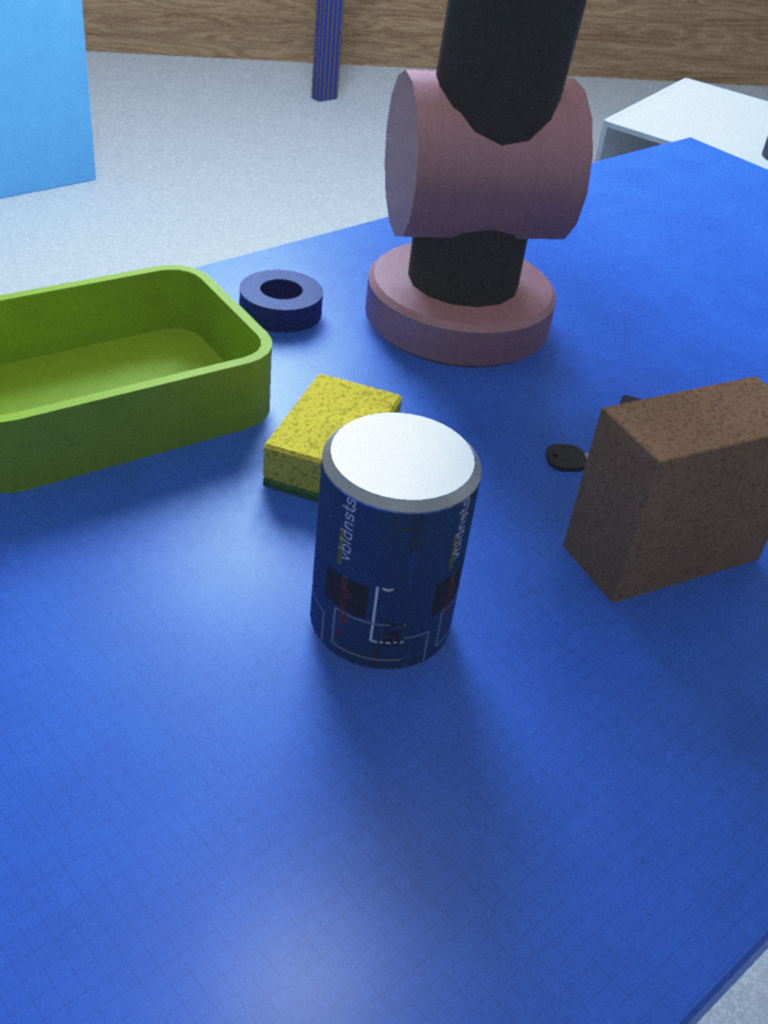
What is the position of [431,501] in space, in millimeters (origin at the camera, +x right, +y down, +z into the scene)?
(21, -5, 450)

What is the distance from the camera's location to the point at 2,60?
8.179ft

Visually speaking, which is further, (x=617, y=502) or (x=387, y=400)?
(x=387, y=400)

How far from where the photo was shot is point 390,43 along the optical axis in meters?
3.818

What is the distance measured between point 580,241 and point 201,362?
0.403m

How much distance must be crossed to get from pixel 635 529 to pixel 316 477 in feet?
0.604

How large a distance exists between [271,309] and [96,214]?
2.124 meters

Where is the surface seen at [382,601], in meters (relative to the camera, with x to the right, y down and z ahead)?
(-0.001, 0.042, 0.482)

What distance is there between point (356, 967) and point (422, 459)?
0.704ft

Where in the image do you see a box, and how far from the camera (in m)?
(673, 489), 0.528 m

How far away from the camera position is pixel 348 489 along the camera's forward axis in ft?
1.488

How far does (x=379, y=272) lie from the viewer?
0.774m

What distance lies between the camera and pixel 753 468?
0.548 metres

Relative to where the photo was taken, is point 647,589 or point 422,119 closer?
point 647,589

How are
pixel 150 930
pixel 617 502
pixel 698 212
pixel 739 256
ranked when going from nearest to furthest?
pixel 150 930, pixel 617 502, pixel 739 256, pixel 698 212

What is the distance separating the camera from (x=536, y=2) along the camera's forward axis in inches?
23.61

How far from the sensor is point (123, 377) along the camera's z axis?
68.9cm

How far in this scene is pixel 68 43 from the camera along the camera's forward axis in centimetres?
257.5
